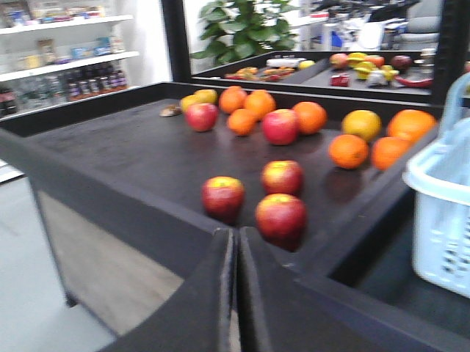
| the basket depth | 45 centimeters |
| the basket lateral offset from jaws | right 25 centimeters |
